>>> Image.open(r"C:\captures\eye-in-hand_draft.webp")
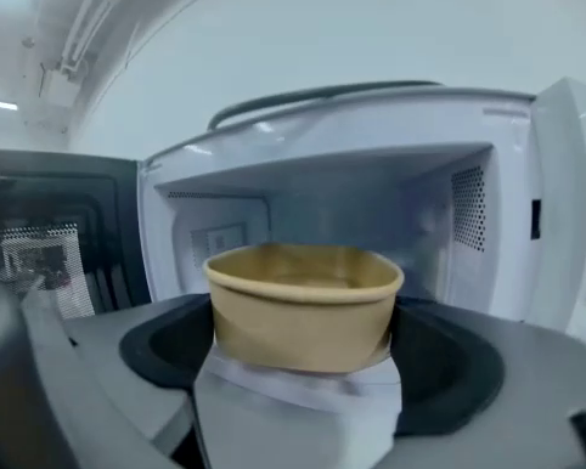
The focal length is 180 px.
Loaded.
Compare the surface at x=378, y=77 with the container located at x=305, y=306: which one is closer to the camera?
the container located at x=305, y=306
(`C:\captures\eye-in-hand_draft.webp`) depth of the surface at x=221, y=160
13.3 cm
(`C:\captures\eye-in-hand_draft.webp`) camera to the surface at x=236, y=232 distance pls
34.3 cm
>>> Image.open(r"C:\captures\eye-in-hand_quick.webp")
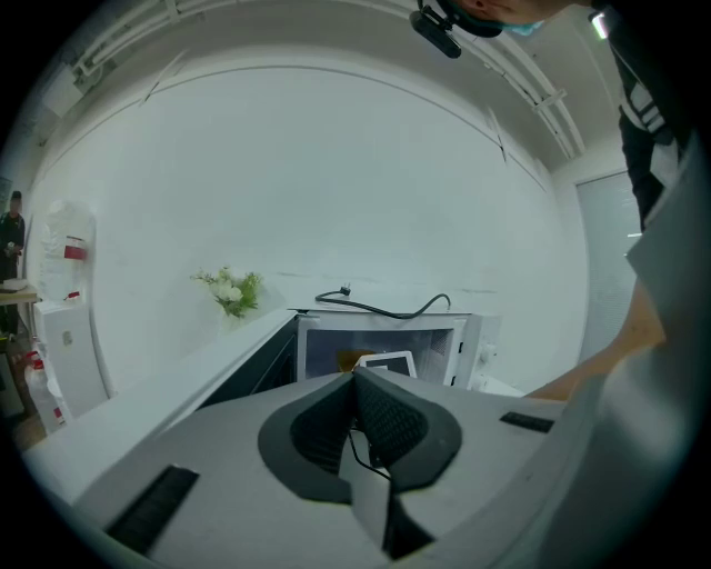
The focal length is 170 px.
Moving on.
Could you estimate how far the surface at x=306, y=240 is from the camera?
53.2 cm
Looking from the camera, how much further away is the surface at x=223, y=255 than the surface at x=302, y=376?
23.5 cm
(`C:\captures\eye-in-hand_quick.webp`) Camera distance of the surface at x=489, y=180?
77.4 cm
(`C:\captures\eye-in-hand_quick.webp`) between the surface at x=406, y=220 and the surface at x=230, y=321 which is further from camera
the surface at x=406, y=220
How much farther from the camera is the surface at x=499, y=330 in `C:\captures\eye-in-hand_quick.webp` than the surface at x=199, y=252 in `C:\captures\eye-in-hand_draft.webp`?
5.3 cm
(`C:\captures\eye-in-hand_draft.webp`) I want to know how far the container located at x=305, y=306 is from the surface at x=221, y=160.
12.4 cm
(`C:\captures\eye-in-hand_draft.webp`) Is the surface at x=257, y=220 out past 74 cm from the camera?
no
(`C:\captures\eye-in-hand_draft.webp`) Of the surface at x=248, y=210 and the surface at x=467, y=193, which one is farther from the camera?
the surface at x=248, y=210
